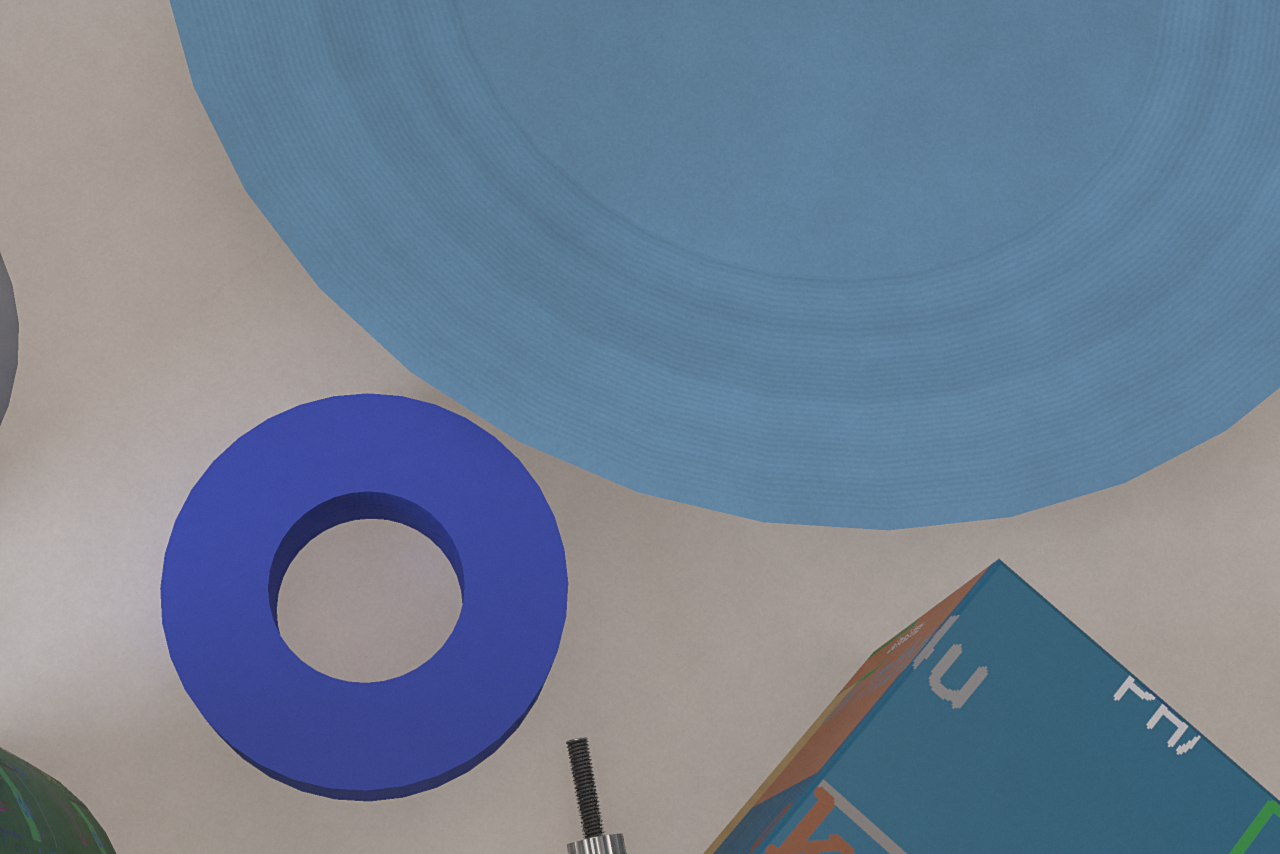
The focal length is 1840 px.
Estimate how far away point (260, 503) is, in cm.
30.4
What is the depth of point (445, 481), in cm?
30.9
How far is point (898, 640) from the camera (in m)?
0.299
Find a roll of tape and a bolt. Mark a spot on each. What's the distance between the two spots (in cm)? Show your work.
Roll of tape: at (320, 492), depth ≈ 30.6 cm
Bolt: at (589, 805), depth ≈ 30.9 cm
Difference across the image ≈ 6.9 cm
Depth difference = 30.9 - 30.6 = 0.3 cm
Distance = √(difference across the image² + depth difference²) = √(6.9² + 0.3²) = 6.9 cm
